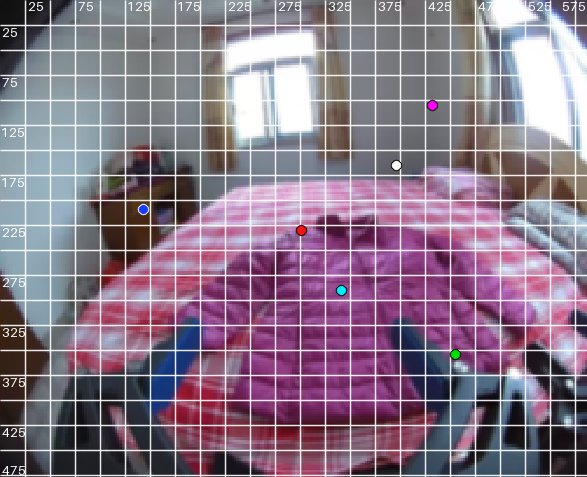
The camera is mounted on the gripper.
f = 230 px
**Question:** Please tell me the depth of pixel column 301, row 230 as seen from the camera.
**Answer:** Roughly 0.70 m

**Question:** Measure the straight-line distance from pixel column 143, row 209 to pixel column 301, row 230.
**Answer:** Roughly 1.71 m

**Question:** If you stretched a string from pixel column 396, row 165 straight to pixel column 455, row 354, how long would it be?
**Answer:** Roughly 2.36 m

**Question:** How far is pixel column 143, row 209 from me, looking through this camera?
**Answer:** Roughly 1.66 m

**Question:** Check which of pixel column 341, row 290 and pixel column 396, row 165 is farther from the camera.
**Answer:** Pixel column 396, row 165

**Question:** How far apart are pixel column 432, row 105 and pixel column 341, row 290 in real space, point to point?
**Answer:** Roughly 2.58 m

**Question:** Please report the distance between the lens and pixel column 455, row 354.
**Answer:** Roughly 0.27 m

